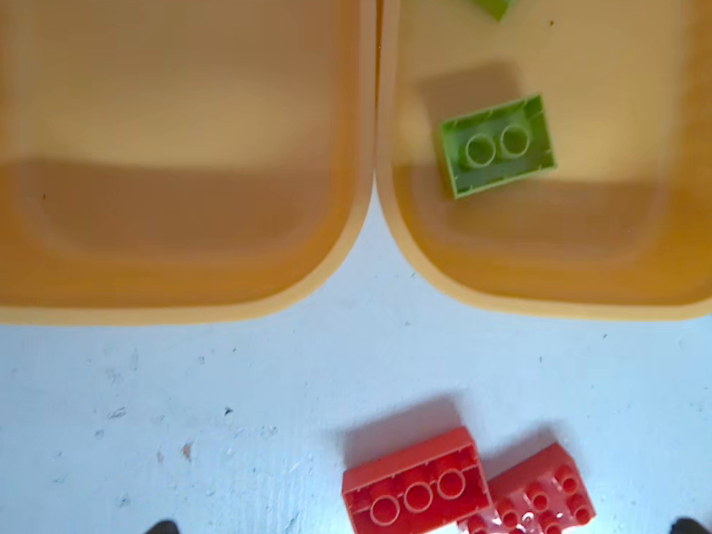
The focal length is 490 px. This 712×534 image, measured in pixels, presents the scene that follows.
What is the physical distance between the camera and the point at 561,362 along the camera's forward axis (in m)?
0.242

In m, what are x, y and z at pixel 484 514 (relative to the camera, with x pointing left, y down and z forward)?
(-0.062, 0.110, 0.227)

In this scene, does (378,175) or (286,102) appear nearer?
(378,175)

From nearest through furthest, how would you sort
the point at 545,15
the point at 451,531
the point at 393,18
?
the point at 393,18, the point at 545,15, the point at 451,531

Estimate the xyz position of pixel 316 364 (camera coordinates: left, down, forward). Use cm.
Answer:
(1.7, 4.4, 24.3)

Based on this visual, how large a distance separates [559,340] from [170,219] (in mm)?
194

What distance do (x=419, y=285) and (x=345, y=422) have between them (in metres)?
0.072

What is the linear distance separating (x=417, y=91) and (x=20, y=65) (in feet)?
0.552

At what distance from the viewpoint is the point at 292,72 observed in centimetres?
23.2

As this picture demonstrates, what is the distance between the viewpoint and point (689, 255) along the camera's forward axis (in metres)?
0.204

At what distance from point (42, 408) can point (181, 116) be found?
0.452 feet

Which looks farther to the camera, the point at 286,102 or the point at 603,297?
the point at 286,102

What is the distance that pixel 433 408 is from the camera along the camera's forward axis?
0.244 metres

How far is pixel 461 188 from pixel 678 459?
18.5 centimetres

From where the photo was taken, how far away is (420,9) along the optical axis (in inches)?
8.95

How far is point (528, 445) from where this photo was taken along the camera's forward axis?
24.5 centimetres

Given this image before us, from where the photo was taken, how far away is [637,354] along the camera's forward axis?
0.241 metres

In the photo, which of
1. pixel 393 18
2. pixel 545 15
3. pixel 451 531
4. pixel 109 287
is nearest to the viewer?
pixel 393 18

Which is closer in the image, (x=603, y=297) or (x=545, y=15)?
(x=603, y=297)

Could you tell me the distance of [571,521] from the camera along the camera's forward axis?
0.228 metres

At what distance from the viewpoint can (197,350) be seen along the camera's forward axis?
243 mm

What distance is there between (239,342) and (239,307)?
0.073m

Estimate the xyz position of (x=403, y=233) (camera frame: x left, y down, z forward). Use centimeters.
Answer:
(-1.8, -1.1, 17.2)
